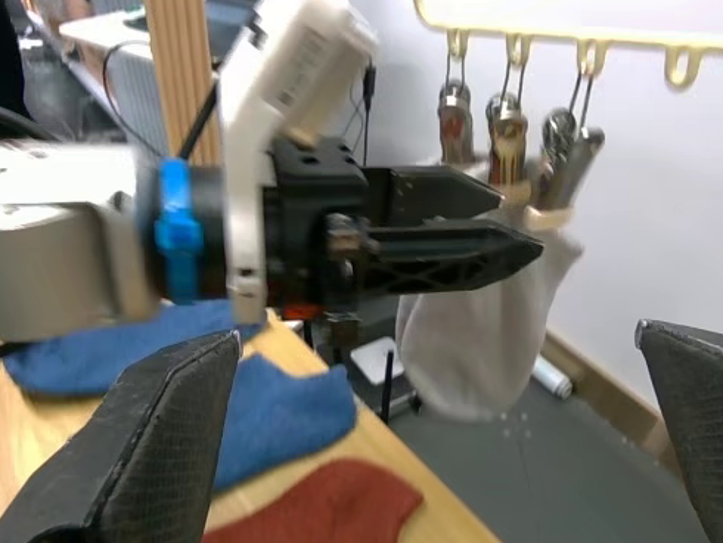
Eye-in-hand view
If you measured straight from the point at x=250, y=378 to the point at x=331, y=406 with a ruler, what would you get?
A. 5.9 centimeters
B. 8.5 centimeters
A. 5.9 centimeters
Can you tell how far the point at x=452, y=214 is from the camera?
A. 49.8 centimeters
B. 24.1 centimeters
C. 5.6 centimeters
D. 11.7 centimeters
B. 24.1 centimeters
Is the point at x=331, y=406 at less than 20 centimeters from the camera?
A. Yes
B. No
B. No
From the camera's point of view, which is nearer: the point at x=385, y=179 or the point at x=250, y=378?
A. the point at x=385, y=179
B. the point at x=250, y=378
A. the point at x=385, y=179
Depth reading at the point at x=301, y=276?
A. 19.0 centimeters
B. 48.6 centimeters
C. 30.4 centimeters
A. 19.0 centimeters
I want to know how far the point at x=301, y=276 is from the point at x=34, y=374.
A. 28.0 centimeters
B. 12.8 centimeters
A. 28.0 centimeters
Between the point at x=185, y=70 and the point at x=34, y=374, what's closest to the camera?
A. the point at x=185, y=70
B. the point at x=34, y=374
B. the point at x=34, y=374
